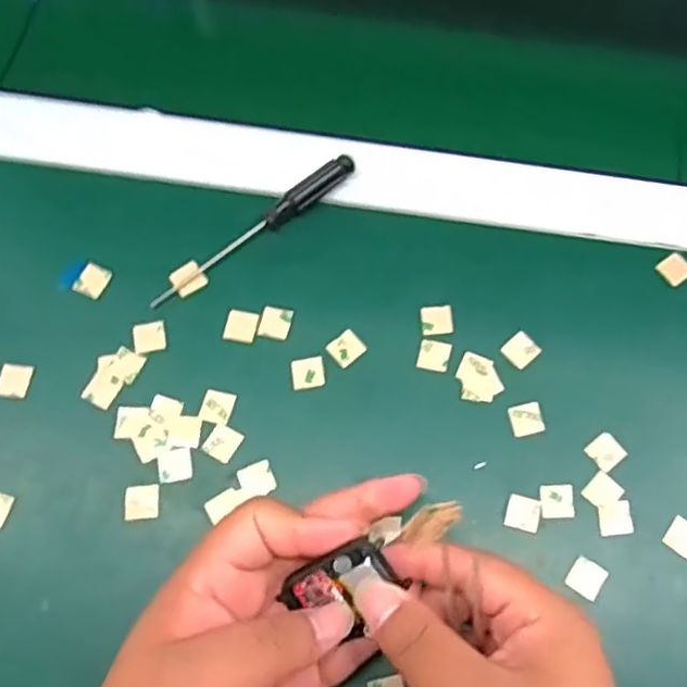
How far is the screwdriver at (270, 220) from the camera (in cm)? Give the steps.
Opposite edges: (153, 308), (352, 159)
True size parallel to the image plane ≈ 13.4 cm
Apparent size = √((352 − 153)² + (308 − 159)²) = 249 px
Focal length ≈ 710 px
Distance from the camera = focal length × true size ÷ apparent size = 710 × 13.4 ÷ 249 = 38.2 cm
